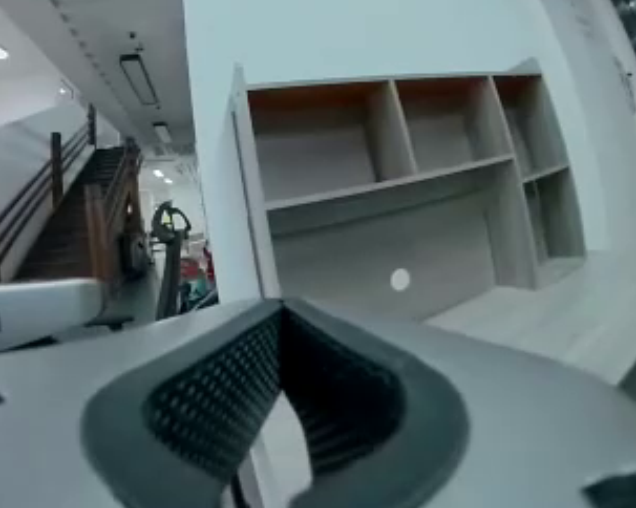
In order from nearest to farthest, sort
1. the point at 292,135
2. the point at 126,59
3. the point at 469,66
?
the point at 292,135, the point at 469,66, the point at 126,59

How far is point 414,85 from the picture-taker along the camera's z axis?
0.609 metres

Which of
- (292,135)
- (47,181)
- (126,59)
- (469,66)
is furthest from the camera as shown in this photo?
(47,181)

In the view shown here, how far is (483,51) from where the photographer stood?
0.793 meters

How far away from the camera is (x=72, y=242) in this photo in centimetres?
359.3

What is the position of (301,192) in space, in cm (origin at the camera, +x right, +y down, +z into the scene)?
(-3.3, -12.4, 64.1)

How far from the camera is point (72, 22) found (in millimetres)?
1629

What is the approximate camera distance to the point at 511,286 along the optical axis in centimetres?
78.0

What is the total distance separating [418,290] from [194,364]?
72.8cm

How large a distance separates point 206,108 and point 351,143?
1.058ft

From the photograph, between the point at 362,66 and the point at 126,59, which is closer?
the point at 362,66

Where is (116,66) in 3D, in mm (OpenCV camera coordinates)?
(-2076, -1791, 2438)

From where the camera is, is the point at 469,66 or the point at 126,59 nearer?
the point at 469,66

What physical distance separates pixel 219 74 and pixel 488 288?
0.845 m

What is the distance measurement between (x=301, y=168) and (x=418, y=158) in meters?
0.294

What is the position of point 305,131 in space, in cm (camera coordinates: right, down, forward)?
(-2.4, -25.4, 62.9)

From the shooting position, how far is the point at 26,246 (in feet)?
10.574

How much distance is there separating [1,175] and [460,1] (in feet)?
15.277

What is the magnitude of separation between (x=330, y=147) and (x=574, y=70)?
1269mm

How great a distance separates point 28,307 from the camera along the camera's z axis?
0.119 meters

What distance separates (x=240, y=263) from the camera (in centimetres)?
60.8

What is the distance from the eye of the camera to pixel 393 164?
61.7 cm

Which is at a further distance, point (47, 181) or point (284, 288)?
point (47, 181)
